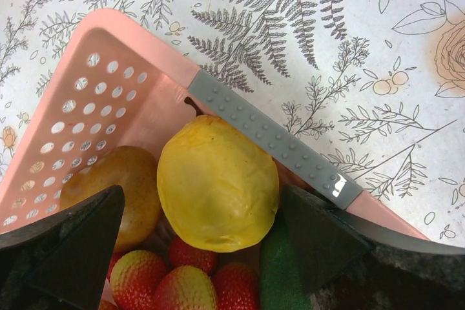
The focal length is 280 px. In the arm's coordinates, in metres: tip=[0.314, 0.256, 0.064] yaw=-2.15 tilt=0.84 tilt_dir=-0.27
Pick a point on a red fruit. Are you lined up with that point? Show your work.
Red fruit: pixel (186, 255)
Where the gripper would land, going straight down: (202, 192)
Offset right in the image ≈ -0.020 m
Offset up in the image ≈ -0.048 m
Image right, in the arm's axes = (cos(yaw), sin(yaw)) = (cos(-2.15), sin(-2.15)) = (-0.547, -0.837)
Image up, in the arm's axes = (-sin(yaw), cos(yaw)) = (0.837, -0.547)
Move = offset right · image right + offset up · image up = -0.020 · (-0.547, -0.837) + (-0.048) · (0.837, -0.547) = (-0.029, 0.043) m
Target = tip + move = (0.314, 0.256) + (-0.029, 0.043) = (0.285, 0.299) m
Distance to move = √((-0.029)² + 0.043²) = 0.052 m
Lined up (within 0.02 m)? 0.052 ≥ 0.02, so no
